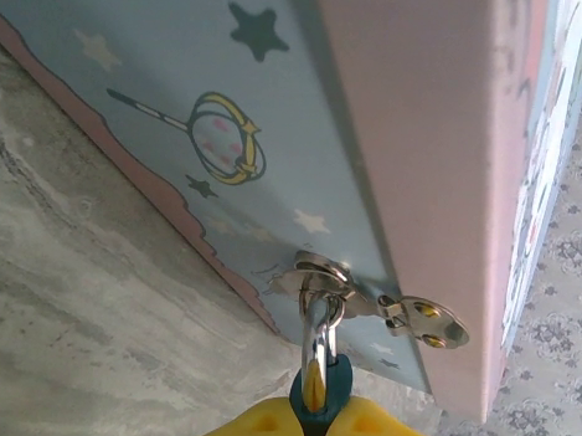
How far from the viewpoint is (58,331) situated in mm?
100

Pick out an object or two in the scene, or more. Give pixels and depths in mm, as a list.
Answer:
- hasp (398,311): 96 mm
- tiny teal padlock (338,385): 86 mm

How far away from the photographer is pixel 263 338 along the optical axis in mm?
177

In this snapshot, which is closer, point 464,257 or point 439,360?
point 464,257

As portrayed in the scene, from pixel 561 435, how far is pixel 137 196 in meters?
0.631

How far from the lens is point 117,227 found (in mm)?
108

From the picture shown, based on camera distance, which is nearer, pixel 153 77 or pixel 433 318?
pixel 153 77

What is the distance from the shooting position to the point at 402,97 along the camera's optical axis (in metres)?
0.051

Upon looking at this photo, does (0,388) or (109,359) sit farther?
(109,359)

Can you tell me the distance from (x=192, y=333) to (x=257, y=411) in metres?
0.061

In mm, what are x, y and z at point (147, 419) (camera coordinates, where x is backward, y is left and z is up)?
(-131, 40, -55)

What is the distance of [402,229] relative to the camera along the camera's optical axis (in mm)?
71

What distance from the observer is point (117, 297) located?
112 millimetres

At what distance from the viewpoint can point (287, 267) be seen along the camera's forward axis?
0.105 m

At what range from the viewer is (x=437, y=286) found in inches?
3.24

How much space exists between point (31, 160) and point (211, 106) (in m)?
0.042

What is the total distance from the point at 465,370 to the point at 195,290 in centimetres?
7.5

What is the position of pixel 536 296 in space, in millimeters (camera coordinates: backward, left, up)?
(-624, -321, -102)
